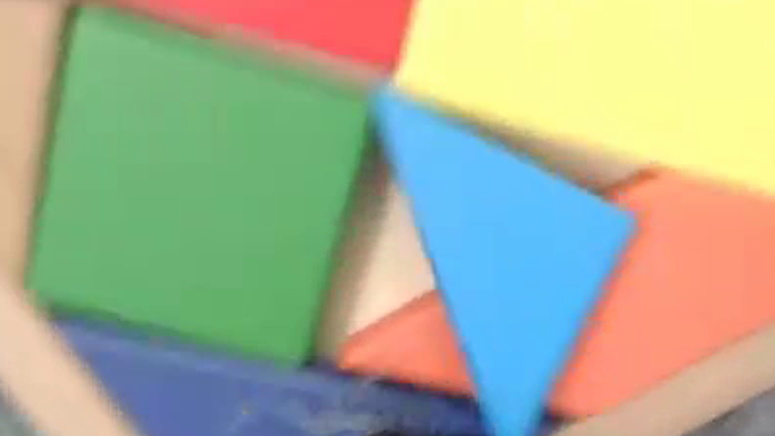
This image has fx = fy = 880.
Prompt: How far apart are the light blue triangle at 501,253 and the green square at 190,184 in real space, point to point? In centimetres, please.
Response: ~3.8 cm

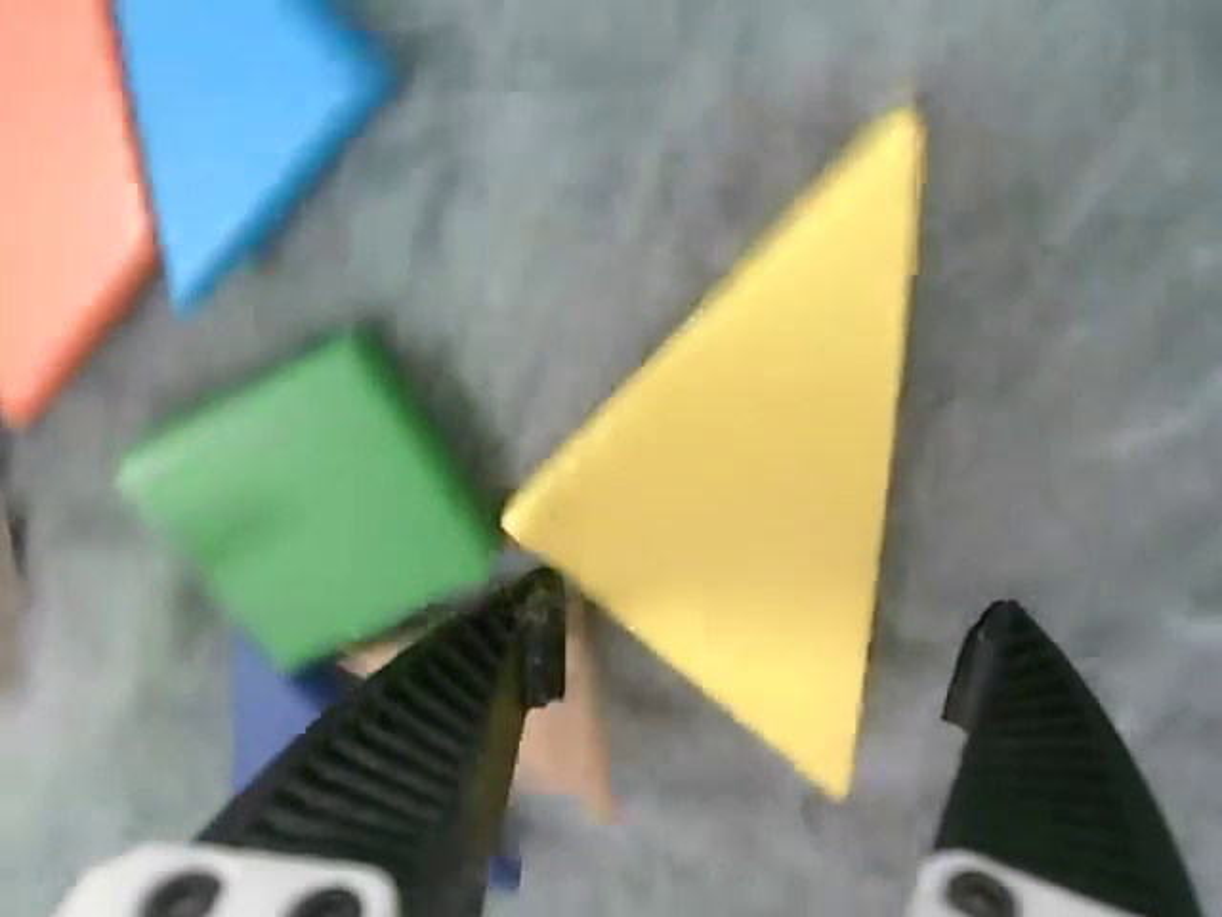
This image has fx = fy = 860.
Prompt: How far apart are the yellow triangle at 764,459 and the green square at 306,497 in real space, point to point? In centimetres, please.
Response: ~5.8 cm

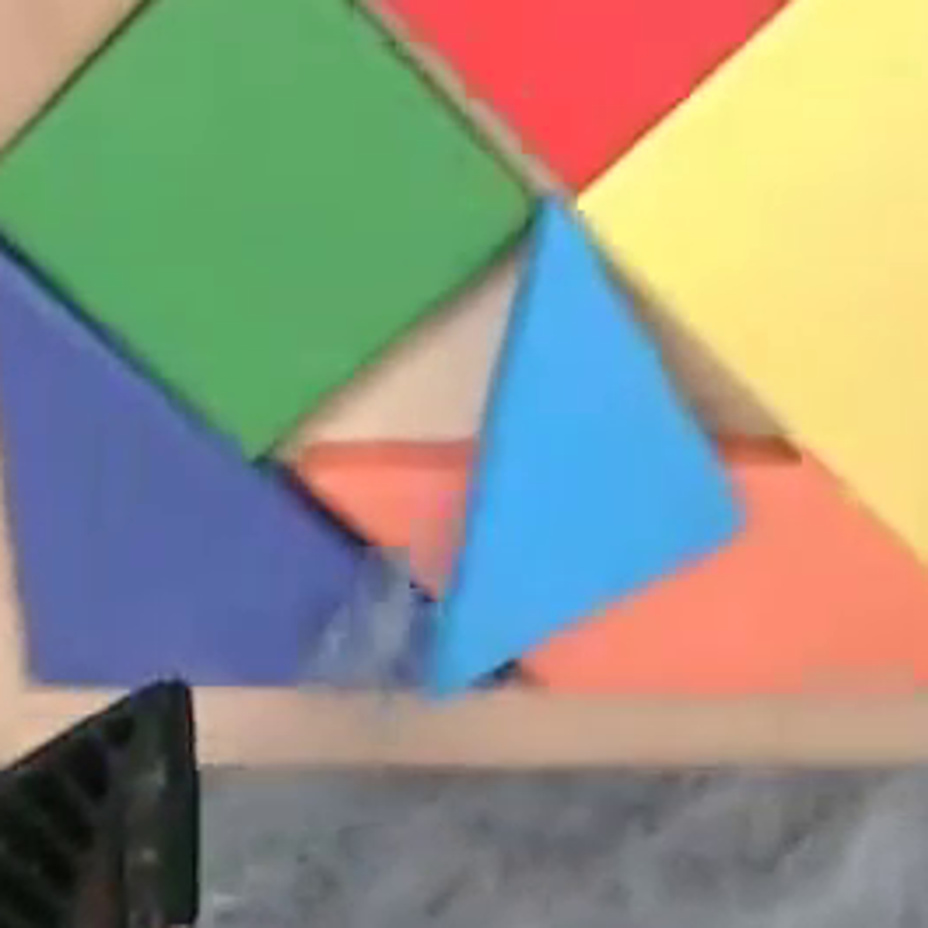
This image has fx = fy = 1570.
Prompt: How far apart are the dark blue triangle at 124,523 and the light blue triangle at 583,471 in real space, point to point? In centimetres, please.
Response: ~4.4 cm

